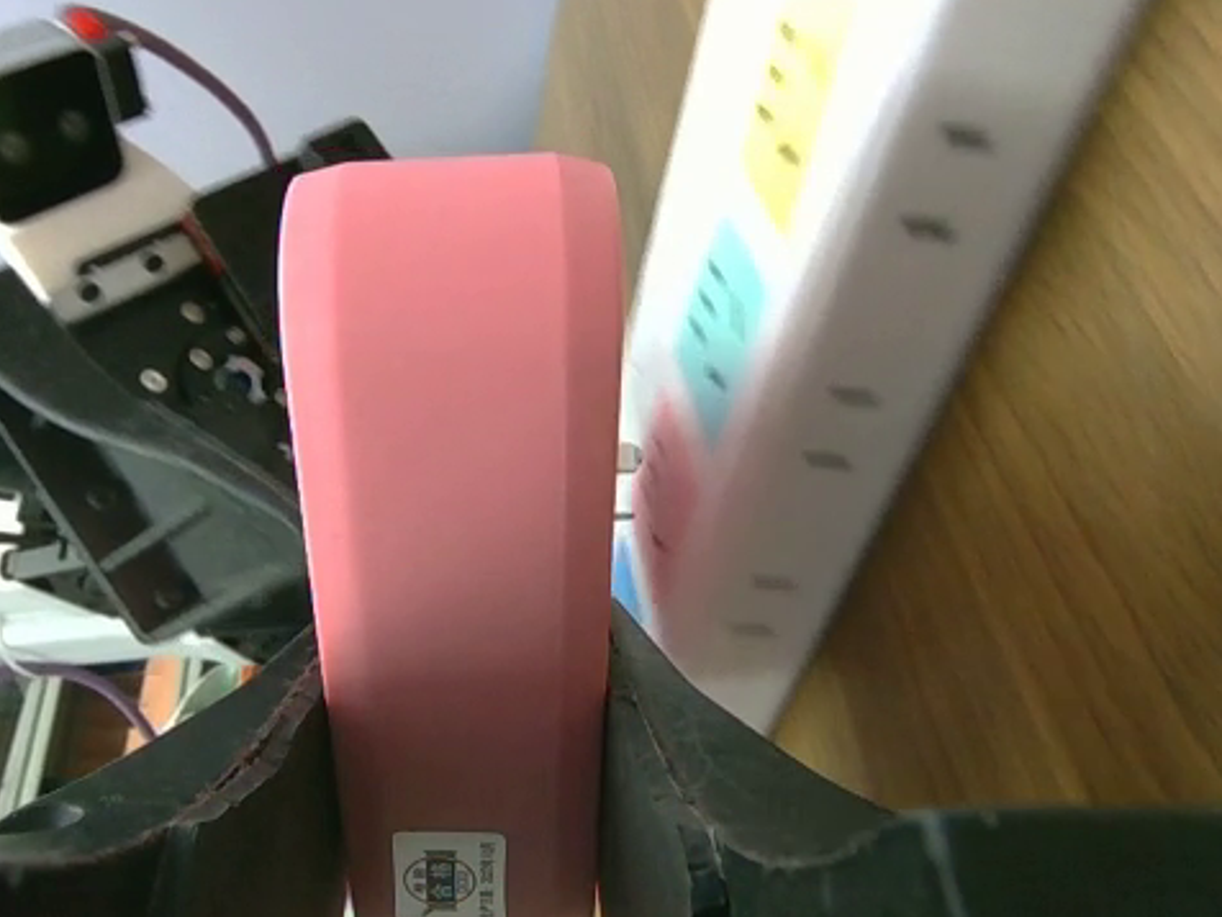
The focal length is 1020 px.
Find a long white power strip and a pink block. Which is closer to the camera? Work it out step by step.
Long white power strip: at (915, 29), depth: about 12.0 cm
Pink block: at (447, 286), depth: about 8.9 cm
Comparison: 8.9 < 12.0
Closer to the camera: pink block
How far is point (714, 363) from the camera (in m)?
0.18
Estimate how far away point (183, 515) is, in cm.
24.2
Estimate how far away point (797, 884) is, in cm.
4.4
